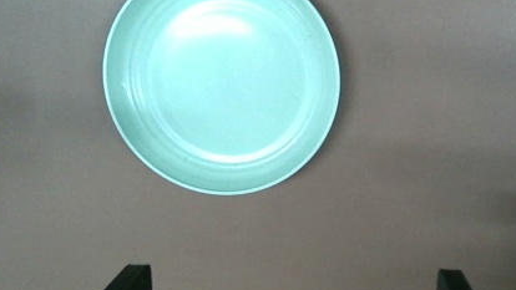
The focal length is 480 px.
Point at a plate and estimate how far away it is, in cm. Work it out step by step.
Position in the image: (223, 74)
Edges: (104, 76), (339, 76)
Size in pixels = 339 - 104 = 235 px
Real size ≈ 19.9 cm
Depth = focal length · real size / size in pixels = 480 · 19.9 / 235 = 40.6 cm
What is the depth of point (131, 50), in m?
0.410
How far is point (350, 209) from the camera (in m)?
0.446
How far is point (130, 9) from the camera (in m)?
0.395
